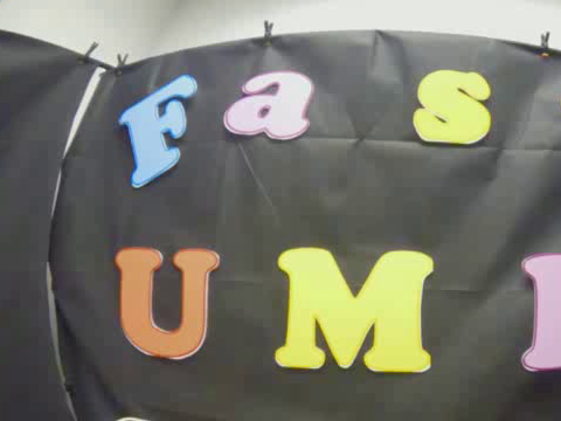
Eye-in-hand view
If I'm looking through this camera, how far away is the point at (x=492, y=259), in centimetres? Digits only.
72.8
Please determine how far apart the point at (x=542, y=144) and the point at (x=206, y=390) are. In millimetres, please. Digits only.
1088
